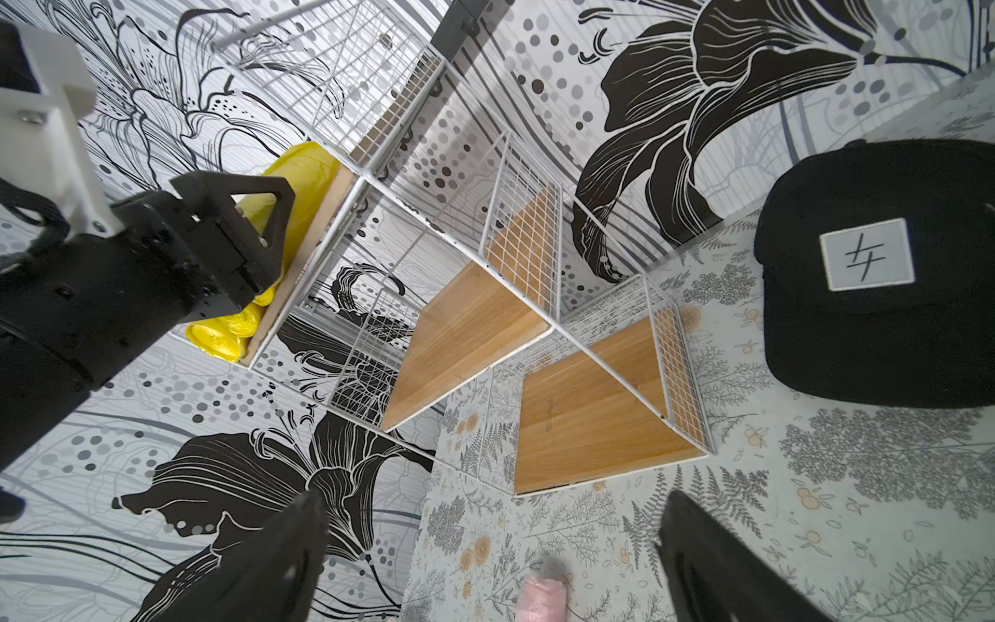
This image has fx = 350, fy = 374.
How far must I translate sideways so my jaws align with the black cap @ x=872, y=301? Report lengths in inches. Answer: Right 12.3 in
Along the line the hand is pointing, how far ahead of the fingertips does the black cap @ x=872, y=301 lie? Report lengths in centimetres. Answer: Approximately 20.1 cm
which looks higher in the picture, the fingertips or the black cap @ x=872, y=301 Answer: The black cap @ x=872, y=301
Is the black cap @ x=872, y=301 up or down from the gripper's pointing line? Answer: Down
